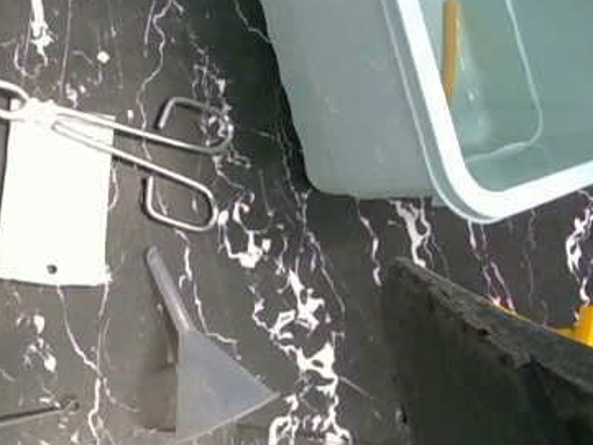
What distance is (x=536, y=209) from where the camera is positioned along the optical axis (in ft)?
1.885

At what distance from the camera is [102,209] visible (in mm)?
383

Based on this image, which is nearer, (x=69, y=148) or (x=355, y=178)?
(x=69, y=148)

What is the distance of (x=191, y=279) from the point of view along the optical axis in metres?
0.415

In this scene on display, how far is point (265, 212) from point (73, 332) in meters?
0.139

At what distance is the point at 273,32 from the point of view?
0.442m

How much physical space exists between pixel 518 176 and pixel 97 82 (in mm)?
231

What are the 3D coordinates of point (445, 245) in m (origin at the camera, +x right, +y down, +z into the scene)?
(0.102, 0.015, 0.523)

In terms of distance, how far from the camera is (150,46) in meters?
0.408

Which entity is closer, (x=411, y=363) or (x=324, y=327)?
(x=411, y=363)

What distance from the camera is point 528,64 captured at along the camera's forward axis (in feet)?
1.687

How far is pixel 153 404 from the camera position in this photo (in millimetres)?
398

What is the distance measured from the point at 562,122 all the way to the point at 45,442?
0.383 m

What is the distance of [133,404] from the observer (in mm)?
391

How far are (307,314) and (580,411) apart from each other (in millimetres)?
377

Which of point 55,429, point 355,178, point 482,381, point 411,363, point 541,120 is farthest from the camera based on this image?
point 541,120

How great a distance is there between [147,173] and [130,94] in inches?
1.85

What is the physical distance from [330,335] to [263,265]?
0.217 ft

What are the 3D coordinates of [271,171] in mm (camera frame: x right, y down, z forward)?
(-17, -32, 449)

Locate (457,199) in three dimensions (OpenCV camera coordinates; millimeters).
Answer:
(70, -11, 334)

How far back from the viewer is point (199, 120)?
0.424 metres

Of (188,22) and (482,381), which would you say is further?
(188,22)

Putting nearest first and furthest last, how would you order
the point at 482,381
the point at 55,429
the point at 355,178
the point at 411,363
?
1. the point at 482,381
2. the point at 411,363
3. the point at 55,429
4. the point at 355,178
